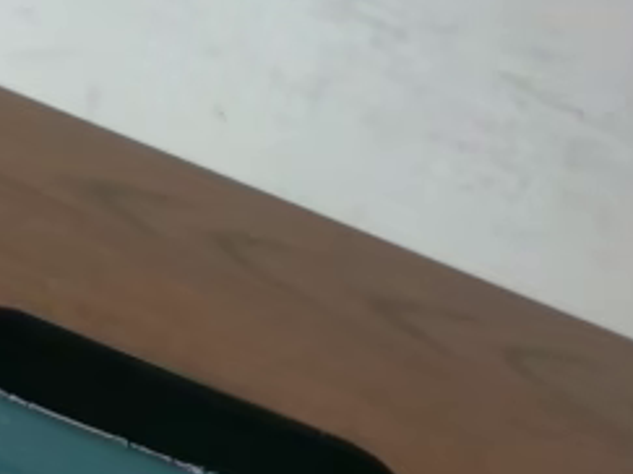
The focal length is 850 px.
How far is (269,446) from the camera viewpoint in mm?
337

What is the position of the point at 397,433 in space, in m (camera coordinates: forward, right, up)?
(0.444, 0.038, -0.099)

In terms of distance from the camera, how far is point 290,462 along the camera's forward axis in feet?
1.116

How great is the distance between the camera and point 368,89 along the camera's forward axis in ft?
1.947

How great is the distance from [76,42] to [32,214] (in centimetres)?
15.8

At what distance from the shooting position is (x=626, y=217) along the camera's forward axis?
2.175 ft

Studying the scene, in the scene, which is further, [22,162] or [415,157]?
[415,157]

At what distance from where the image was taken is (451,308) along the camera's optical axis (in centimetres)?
60.6

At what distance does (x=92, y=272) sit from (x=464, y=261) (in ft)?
1.063

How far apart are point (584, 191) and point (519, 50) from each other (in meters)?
0.119

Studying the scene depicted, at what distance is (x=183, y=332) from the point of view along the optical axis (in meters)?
0.427

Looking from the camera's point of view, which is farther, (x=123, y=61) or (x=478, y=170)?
(x=478, y=170)

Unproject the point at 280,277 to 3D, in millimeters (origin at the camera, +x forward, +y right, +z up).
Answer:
(524, -24, -25)

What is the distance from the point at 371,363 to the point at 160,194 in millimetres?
171

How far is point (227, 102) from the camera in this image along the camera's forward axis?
58.5 centimetres

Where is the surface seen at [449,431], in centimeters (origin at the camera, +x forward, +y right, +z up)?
(47.1, 6.7, -10.3)

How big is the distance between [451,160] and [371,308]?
138 millimetres

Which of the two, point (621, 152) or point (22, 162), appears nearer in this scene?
point (22, 162)

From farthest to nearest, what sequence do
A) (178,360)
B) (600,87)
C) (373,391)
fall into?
(600,87) → (373,391) → (178,360)

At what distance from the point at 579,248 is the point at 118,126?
348 millimetres

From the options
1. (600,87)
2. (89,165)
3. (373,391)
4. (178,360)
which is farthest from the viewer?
(600,87)

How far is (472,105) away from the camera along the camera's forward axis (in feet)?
1.993

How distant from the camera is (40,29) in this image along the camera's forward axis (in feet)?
1.795
